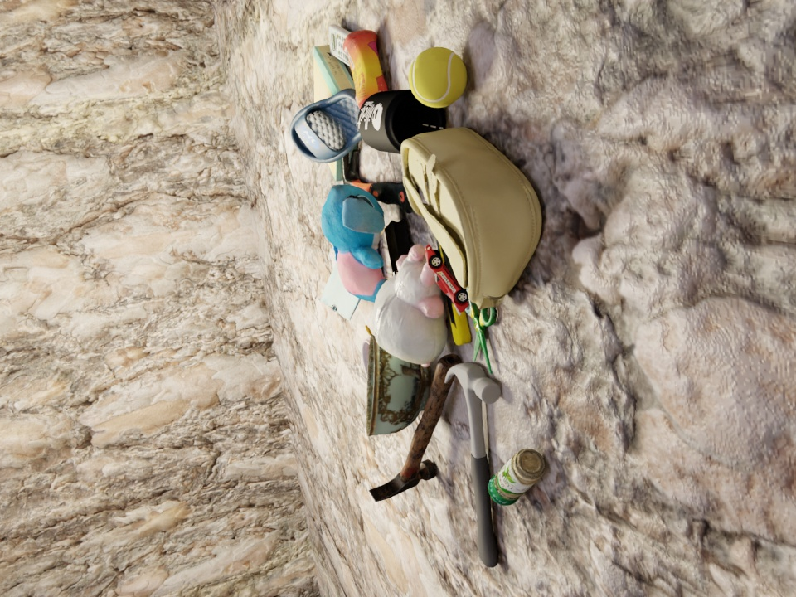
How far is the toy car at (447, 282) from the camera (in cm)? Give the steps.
Edges: (426, 245), (465, 310)
True size across the view ≈ 9.2 cm
Apparent size = √((465 − 426)² + (310 − 245)²) = 76 px
Focal length ≈ 760 px
Depth = focal length × true size ÷ apparent size = 760 × 9.2 ÷ 76 = 92.0 cm
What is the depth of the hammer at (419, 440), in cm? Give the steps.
Edges: (456, 354), (379, 501)
True size across the view ≈ 25.3 cm
Apparent size = √((456 − 379)² + (501 − 354)²) = 166 px
Depth = focal length × true size ÷ apparent size = 760 × 25.3 ÷ 166 = 115.8 cm
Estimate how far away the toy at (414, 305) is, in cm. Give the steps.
Edges: (414, 245), (414, 364)
True size across the view ≈ 16.6 cm
Apparent size = 364 − 245 = 119 px
Depth = focal length × true size ÷ apparent size = 760 × 16.6 ÷ 119 = 106.0 cm
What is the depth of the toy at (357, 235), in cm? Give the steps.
Edges: (352, 185), (353, 295)
True size across the view ≈ 17.3 cm
Apparent size = √((353 − 352)² + (295 − 185)²) = 110 px
Depth = focal length × true size ÷ apparent size = 760 × 17.3 ÷ 110 = 119.5 cm
